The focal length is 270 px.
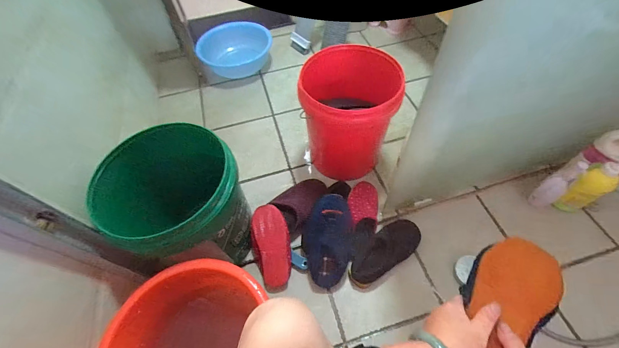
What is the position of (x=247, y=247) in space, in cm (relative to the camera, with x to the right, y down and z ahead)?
(-19.6, 23.4, 86.5)

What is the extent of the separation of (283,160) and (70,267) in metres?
0.682

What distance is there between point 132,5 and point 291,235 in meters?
1.375

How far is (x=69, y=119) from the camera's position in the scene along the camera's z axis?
0.743 m

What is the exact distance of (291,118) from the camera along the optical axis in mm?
1172

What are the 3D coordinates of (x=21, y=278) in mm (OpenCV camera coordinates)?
(-477, 173, 453)

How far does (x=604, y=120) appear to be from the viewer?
3.061 feet

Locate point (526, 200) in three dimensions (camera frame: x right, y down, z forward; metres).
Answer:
(0.716, 0.086, 0.904)

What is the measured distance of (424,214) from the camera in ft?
2.833

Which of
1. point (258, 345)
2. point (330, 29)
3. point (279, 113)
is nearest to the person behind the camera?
point (258, 345)

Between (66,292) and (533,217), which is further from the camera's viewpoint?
(533,217)

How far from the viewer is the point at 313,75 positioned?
0.794 metres

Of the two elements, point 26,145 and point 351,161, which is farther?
point 351,161

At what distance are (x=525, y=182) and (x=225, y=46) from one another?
4.626 feet

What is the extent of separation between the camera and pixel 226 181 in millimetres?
598

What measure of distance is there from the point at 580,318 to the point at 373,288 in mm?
549

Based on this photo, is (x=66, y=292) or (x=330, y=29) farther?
(x=330, y=29)

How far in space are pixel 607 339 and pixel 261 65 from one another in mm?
1558

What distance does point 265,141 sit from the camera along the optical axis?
3.644 ft

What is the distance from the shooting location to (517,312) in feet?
1.218

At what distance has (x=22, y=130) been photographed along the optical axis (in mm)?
579

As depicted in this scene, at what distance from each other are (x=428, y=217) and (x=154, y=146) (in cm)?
80.5

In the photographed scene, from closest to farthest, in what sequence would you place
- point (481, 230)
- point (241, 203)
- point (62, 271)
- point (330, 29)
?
point (62, 271), point (241, 203), point (481, 230), point (330, 29)
